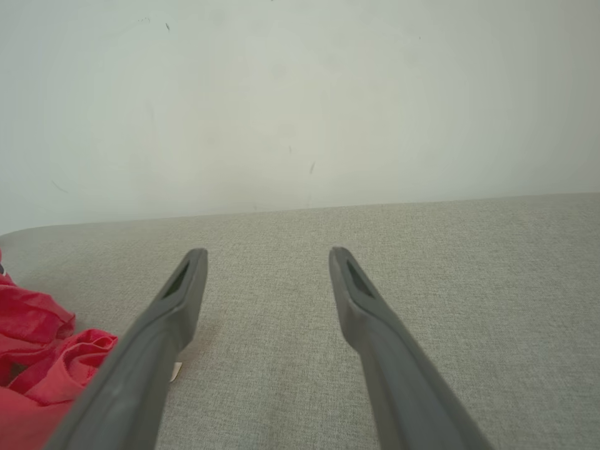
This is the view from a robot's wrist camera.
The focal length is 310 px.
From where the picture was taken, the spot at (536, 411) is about 0.160 m away.
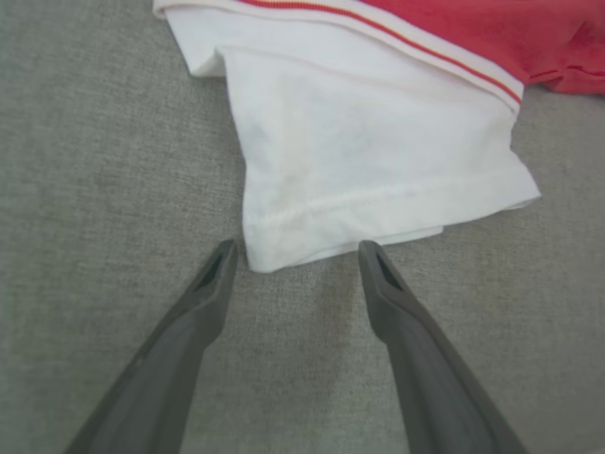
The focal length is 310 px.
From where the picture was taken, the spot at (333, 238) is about 0.102 m away.
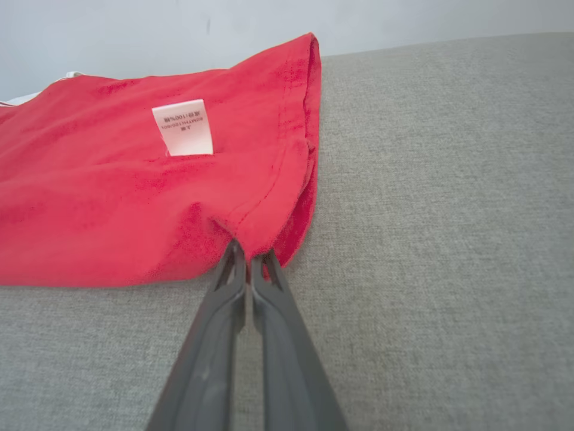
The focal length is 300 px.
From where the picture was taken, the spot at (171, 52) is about 0.405 m away.
